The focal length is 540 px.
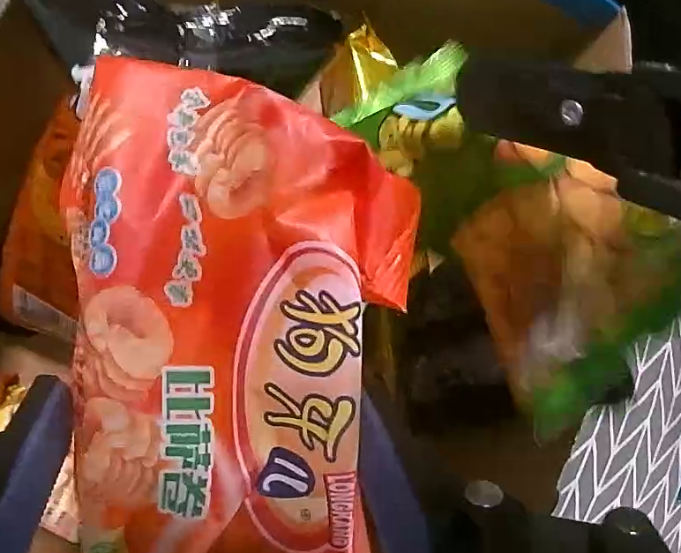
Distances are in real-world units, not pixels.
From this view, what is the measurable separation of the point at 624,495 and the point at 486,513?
34.0 cm

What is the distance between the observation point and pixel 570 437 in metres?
0.177

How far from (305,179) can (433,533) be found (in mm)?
76

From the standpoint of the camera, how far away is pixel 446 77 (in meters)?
0.160

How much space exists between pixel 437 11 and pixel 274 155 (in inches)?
7.67

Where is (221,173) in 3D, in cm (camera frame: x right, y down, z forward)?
(-2.5, -2.2, 11.2)

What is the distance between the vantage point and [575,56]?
24.5cm

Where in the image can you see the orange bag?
(235, 355)

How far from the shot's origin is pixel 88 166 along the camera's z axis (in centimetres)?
11.2

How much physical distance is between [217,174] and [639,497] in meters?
0.393

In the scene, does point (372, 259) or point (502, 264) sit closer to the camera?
point (372, 259)

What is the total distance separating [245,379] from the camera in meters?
0.106

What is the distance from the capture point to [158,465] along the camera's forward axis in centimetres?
10.1

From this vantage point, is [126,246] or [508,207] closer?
[126,246]

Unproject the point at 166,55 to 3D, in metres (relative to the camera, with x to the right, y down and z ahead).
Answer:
(-0.045, -0.060, 0.132)

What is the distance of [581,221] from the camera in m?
0.138

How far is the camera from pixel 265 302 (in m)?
0.109

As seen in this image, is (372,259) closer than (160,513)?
No
